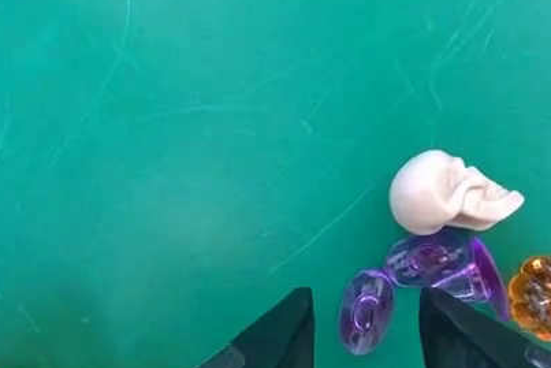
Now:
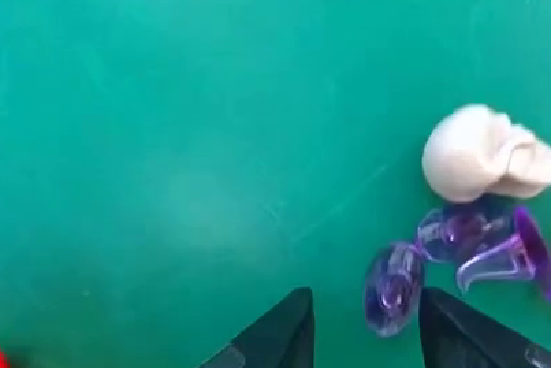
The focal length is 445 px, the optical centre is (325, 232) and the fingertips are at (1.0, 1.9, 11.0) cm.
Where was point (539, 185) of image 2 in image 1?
[490, 220]
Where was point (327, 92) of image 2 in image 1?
[306, 135]
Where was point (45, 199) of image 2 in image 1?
[45, 231]
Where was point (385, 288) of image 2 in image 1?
[357, 311]
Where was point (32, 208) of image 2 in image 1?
[32, 241]
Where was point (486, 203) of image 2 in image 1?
[445, 235]
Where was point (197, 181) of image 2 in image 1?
[188, 211]
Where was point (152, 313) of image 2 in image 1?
[145, 335]
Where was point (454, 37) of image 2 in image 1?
[416, 88]
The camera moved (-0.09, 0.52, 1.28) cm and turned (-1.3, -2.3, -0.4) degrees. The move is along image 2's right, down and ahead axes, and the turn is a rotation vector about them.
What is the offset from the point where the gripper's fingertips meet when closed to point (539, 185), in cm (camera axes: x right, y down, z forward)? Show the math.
Same point in image 1: (490, 220)
Lens distortion: small
Without the rotation = (490, 220) rotated by (1.3, 2.3, 0.4) degrees = (511, 211)
Disparity in x = 511 - 539 = -28 px
Pixels from centre = 511 - 325 = 186 px
Depth = (focal length * move right - pixels from centre * move ahead) / disparity = (445 * (-0.09) - 186 * 1.28) / (-28) = (-40.05 - 238.08) / (-28) = -278.13 / (-28) = 9.9 cm
Right of the camera = (x - centre x) * depth / focal length = (539 - 325) * 9.9 / 445 = 4.8 cm
Down from the camera = (y - centre y) * depth / focal length = (185 - 232) * 9.9 / 445 = -1.0 cm
From the fingertips = (right, down, depth) - fingertips = (4.8, -1.0, 9.9) - (1.0, 1.9, 11.0) = (3.8, -2.9, -1.1) cm
Between the fingers? no
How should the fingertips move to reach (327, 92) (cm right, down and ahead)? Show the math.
Same point in image 1: (306, 135)
Lens distortion: small
Without the rotation = (306, 135) rotated by (1.3, 2.3, 0.4) degrees = (325, 124)
Disparity in y = 124 - 92 = 32 px
Pixels from centre = 124 - 232 = -108 px
Depth = (focal length * move down - pixels from centre * move ahead) / disparity = (445 * 0.52 - (-108) * 1.28) / 32 = (231.4 - (-138.24)) / 32 = 369.64 / 32 = 11.6 cm
Right of the camera = (x - centre x) * depth / focal length = (327 - 325) * 11.6 / 445 = 0.1 cm
Down from the camera = (y - centre y) * depth / focal length = (92 - 232) * 11.6 / 445 = -3.6 cm
From the fingertips = (right, down, depth) - fingertips = (0.1, -3.6, 11.6) - (1.0, 1.9, 11.0) = (-0.9, -5.5, 0.6) cm
Between the fingers? no
